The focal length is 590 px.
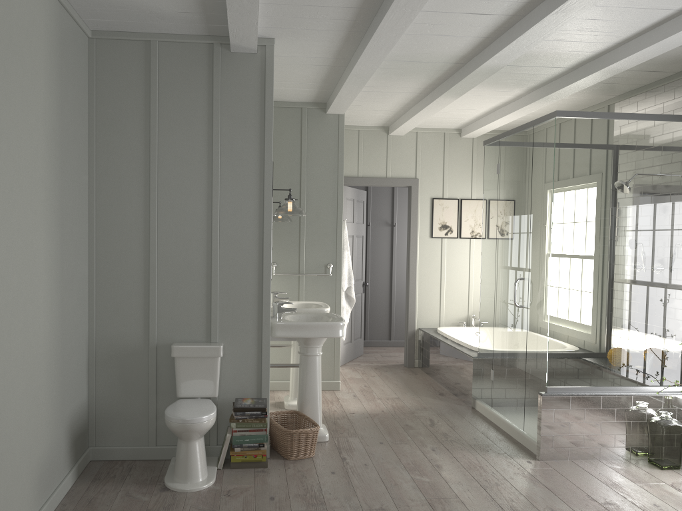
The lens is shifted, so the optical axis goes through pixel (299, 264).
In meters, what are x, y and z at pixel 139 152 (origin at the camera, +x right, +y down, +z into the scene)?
(-1.03, -0.72, 3.80)

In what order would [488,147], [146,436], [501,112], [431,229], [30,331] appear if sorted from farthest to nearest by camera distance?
[431,229], [501,112], [488,147], [146,436], [30,331]

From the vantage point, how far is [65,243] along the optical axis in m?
3.33

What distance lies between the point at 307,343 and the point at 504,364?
163cm

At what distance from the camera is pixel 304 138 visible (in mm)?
5633

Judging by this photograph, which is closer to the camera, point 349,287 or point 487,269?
point 487,269

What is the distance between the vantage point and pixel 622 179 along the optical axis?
3.99 metres

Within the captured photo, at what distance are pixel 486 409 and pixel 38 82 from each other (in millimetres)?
4115

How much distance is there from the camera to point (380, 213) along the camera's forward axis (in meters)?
8.10

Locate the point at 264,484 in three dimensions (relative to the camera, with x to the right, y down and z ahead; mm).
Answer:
(-216, 1320, 3528)

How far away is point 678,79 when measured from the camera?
4.46 m

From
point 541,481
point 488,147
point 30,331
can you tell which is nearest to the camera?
point 30,331

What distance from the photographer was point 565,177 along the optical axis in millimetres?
3953

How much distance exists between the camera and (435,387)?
19.5 ft

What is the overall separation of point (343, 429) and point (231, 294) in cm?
151

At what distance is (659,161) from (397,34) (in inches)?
80.6

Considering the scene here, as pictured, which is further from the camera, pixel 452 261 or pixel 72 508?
pixel 452 261

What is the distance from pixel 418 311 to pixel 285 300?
7.52 feet

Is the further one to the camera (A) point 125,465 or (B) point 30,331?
(A) point 125,465

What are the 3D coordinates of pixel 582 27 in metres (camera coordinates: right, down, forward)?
(1.71, -1.43, 3.55)

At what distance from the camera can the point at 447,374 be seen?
19.3ft

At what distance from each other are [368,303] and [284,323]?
4.17m

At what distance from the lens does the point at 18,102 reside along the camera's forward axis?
2.63 m
